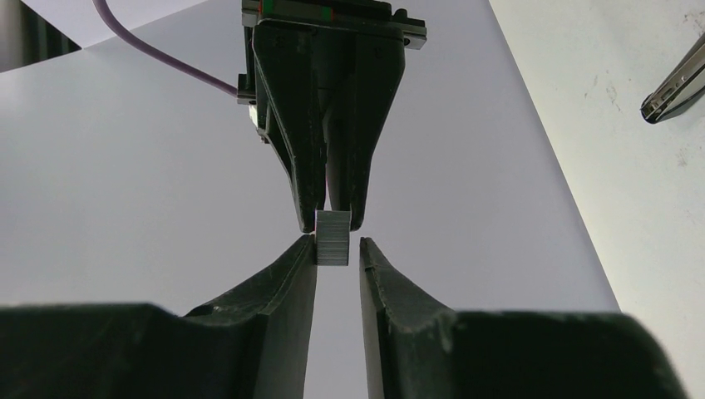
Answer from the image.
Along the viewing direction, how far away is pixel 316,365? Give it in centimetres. Approx. 63.9 centimetres
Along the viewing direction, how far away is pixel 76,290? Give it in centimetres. Approx. 76.7 centimetres
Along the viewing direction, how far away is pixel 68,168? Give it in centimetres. Approx. 83.2 centimetres
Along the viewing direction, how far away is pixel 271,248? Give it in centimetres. Approx. 71.0 centimetres
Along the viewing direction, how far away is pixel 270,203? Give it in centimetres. Approx. 73.0 centimetres
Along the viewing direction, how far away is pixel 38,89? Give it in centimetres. Approx. 89.4 centimetres
